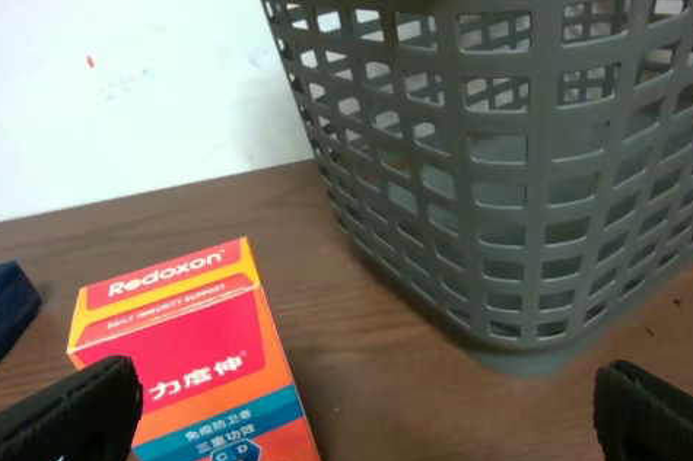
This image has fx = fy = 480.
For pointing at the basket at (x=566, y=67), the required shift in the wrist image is up.
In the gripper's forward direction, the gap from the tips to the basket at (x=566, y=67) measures 9 cm.
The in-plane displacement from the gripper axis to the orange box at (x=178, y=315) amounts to 7 cm left and 3 cm down.
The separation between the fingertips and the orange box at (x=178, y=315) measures 10 cm.
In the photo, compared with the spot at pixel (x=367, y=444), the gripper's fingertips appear higher.
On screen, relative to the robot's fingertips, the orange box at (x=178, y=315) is higher.
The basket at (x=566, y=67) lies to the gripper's right.
